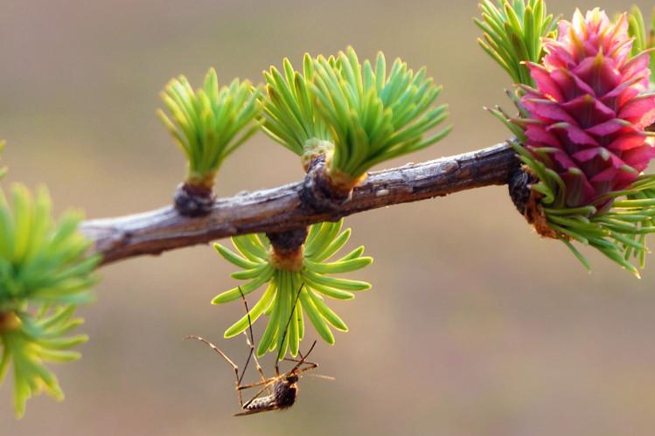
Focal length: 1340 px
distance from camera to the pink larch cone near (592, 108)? approx. 10.3 cm
